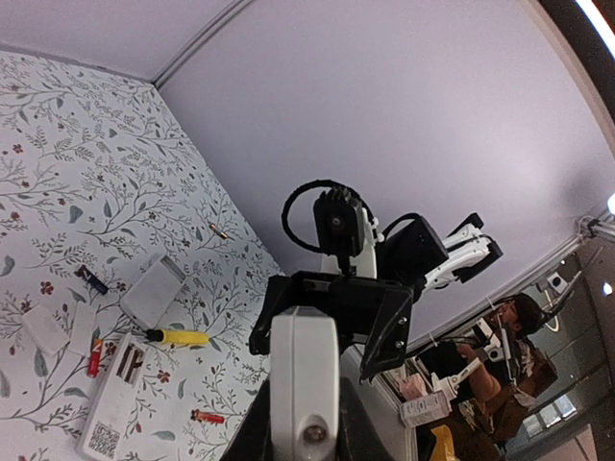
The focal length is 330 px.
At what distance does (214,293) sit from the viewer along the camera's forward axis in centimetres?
51.9

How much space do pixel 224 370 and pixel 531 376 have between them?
14.809 ft

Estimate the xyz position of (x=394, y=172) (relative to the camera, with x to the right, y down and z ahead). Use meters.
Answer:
(0.211, -0.127, 0.748)

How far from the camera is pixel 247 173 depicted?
32.44 inches

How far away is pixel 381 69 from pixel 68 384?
0.818m

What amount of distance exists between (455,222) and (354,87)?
40.5cm

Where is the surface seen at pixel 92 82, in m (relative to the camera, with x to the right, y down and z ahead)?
(-0.432, -0.294, 0.529)

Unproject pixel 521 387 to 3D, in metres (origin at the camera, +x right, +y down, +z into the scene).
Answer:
(2.835, 2.115, 3.303)

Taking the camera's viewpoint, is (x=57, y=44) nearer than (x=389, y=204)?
Yes

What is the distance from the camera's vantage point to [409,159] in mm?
735

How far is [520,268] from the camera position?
0.718 m

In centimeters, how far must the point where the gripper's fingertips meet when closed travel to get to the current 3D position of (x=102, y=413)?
25.8

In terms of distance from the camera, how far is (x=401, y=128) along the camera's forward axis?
0.725 m

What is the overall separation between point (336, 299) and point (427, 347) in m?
0.666

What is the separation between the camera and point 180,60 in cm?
79.3

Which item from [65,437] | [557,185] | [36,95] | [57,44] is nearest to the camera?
[65,437]

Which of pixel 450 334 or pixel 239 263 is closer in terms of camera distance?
pixel 239 263

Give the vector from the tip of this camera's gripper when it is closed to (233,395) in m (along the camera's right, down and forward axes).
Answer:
(-0.100, 0.185, 0.318)

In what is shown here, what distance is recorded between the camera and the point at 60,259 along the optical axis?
302mm

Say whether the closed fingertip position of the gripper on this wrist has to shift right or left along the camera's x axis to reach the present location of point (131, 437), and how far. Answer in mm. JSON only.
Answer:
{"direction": "left", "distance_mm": 175}

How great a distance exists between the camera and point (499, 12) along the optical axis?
0.608 m

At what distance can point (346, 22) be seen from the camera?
0.701m

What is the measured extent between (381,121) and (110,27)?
0.651 m

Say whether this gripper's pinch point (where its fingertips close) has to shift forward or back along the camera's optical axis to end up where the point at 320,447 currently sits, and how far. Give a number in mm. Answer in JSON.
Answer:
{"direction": "back", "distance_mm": 31}

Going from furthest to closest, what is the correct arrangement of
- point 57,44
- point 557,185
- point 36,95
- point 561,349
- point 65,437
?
1. point 561,349
2. point 557,185
3. point 57,44
4. point 36,95
5. point 65,437

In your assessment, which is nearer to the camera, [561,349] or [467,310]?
[467,310]

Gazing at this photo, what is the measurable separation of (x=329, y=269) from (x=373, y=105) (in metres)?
0.547
